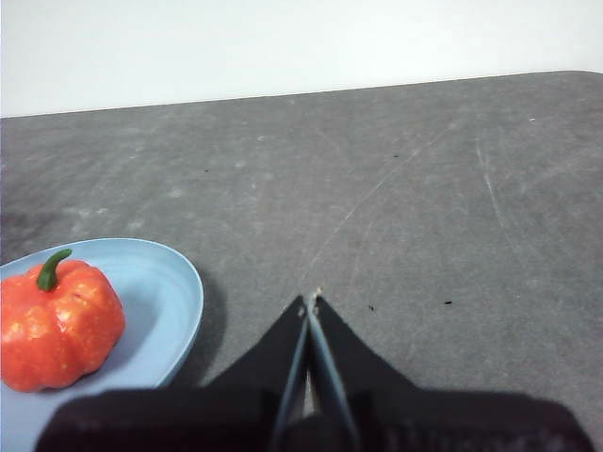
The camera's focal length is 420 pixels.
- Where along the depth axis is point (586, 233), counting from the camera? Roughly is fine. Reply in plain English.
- Point (586, 233) sits 343 mm from the camera.
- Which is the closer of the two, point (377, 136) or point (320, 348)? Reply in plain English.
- Of point (320, 348) and point (377, 136), the one nearer the lens is point (320, 348).
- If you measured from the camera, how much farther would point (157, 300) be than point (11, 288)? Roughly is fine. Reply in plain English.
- From the camera, point (157, 300) is more distant than point (11, 288) by 62 mm.
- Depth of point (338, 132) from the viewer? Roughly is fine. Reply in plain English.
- Point (338, 132) lies at roughly 570 mm from the camera.
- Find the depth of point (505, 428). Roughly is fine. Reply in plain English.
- The distance from the camera to point (505, 428) is 53 mm.
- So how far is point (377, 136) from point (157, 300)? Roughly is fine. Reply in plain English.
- The straight-line distance between point (377, 136) and point (157, 300) is 350 mm.
